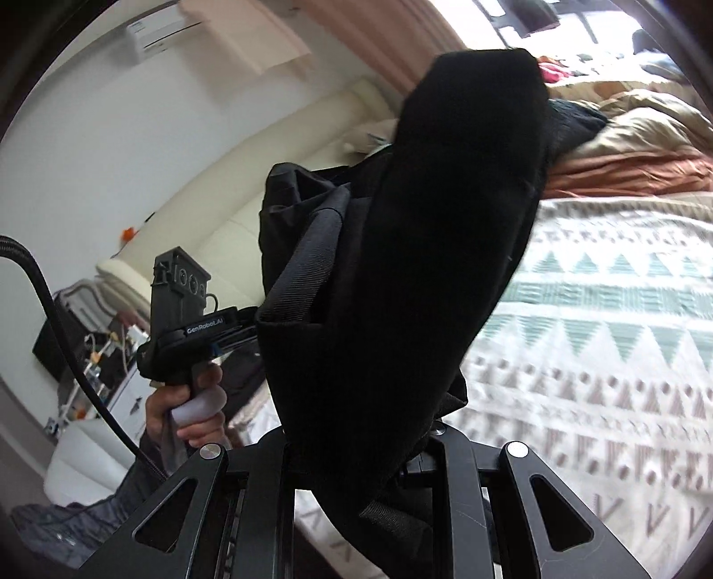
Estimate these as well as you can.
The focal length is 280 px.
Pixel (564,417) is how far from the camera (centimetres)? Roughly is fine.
Close to 27 cm.
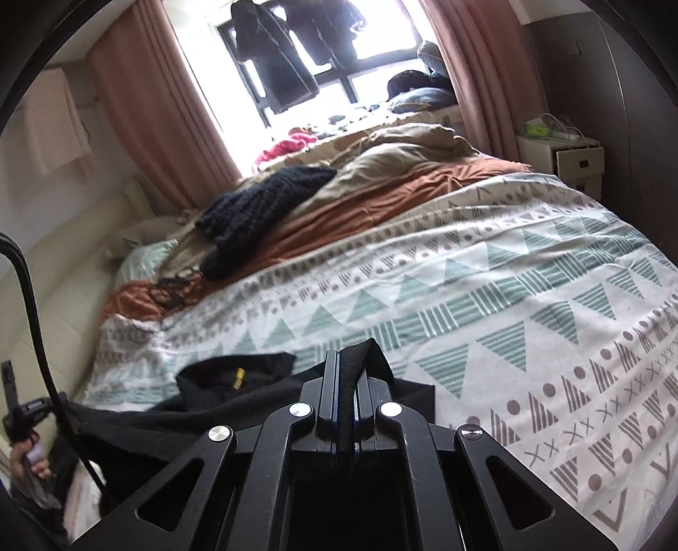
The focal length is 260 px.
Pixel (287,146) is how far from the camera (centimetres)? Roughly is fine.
Close to 136 cm.
